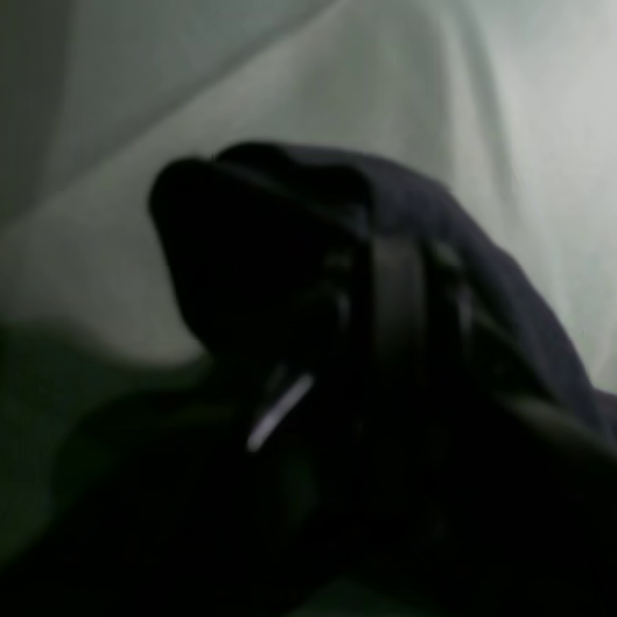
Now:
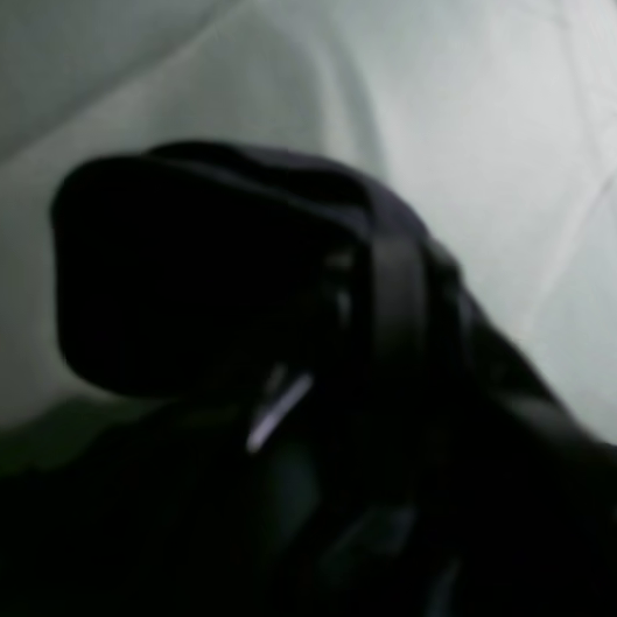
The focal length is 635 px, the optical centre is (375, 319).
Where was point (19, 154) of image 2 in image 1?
[184, 108]
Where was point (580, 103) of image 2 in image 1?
out of view
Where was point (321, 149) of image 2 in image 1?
[447, 114]
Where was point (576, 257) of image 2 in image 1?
out of view
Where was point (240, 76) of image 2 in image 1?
[375, 40]
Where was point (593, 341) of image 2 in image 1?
out of view
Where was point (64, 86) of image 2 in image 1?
[222, 46]
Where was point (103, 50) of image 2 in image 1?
[255, 13]
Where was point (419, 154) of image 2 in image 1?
[537, 122]
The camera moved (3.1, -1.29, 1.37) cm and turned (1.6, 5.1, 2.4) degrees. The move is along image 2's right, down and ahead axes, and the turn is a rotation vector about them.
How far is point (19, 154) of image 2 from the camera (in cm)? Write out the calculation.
Match in image 1: (184, 108)
Lens distortion: small
With the camera's turn undone = (184, 108) rotated by (-1.6, -5.1, -2.4) degrees = (114, 131)
Disparity in x = 114 - 19 = 95 px
Pixels from centre = 114 - 375 = -261 px
Depth = (focal length × move right - pixels from centre × move ahead) / disparity = (635 × 3.1 - (-261) × 1.37) / 95 = (1968.5 - (-357.57)) / 95 = 2326.07 / 95 = 24.5 cm
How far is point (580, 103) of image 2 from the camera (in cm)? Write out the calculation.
Match in image 1: out of view, so can't triangulate
Depth ≈ 46.7 cm
